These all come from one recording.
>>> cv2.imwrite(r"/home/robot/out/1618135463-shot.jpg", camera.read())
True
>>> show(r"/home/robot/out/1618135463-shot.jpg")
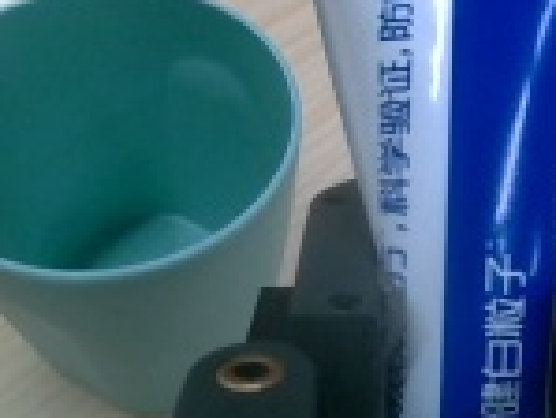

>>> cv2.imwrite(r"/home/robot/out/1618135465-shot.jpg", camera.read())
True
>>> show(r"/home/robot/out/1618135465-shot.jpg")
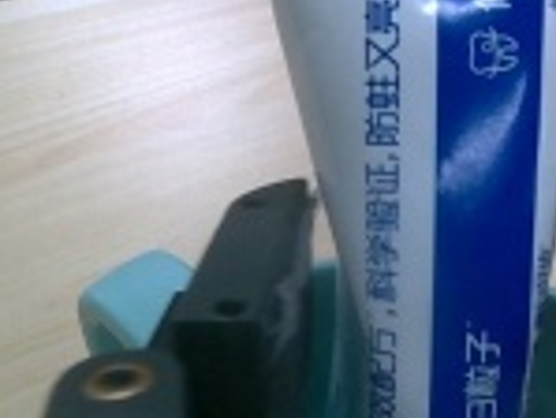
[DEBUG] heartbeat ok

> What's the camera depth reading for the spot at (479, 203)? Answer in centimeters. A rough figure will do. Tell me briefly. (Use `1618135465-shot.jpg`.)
Roughly 7 centimeters.
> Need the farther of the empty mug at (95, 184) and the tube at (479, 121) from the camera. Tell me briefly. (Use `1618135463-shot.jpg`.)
The empty mug, by depth.
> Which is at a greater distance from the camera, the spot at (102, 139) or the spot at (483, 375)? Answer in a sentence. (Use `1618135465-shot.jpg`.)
The farther one is the spot at (102, 139).
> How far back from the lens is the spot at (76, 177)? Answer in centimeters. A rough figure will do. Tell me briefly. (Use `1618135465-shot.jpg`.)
Somewhere near 29 centimeters.
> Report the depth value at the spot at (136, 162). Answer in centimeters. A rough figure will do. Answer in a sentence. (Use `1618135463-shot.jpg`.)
The depth is 26 centimeters.
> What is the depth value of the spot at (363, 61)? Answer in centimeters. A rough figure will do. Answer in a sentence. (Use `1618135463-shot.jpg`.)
It's about 8 centimeters away.
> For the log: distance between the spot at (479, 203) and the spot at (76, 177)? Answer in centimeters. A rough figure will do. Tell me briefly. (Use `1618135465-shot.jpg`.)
Somewhere around 24 centimeters.
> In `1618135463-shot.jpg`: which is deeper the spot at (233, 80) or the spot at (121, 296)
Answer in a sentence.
The spot at (233, 80) sits farther back.
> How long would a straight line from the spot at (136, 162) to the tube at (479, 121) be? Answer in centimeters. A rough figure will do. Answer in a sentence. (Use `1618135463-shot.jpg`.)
It comes to 19 centimeters.
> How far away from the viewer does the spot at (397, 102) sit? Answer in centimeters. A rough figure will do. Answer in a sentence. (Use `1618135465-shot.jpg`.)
The depth is 7 centimeters.
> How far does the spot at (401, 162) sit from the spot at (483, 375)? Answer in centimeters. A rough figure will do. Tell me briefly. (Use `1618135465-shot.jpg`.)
About 2 centimeters, straight-line.
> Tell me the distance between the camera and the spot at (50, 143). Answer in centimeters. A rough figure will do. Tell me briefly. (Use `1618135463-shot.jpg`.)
Approximately 24 centimeters.
